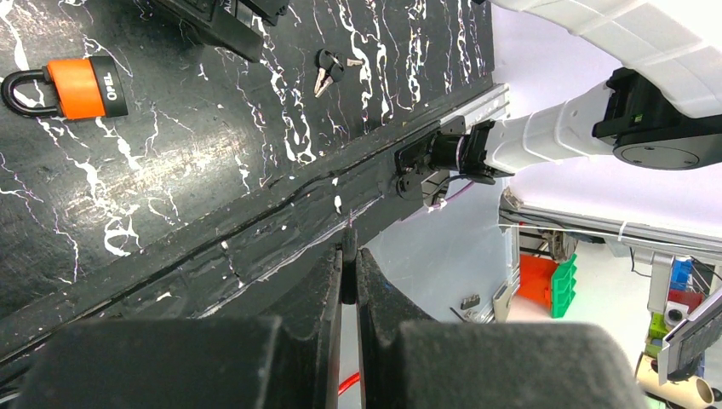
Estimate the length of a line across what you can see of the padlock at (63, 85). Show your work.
Actual span: about 4.1 cm
Edge pixels: (62, 60), (65, 117)
Span in pixels = sqrt((65 - 62)^2 + (117 - 60)^2) = 57 px
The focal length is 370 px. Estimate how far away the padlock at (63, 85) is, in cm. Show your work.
Distance from the camera = focal length * actual span / span in pixels = 370 * 4.1 / 57 = 26.6 cm
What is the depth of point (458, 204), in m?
0.742
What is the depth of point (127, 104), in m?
0.315
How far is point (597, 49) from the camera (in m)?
0.644
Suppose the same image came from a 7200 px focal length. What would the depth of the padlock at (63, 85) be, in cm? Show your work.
Distance from the camera = focal length * actual span / span in pixels = 7200 * 4.1 / 57 = 517.9 cm
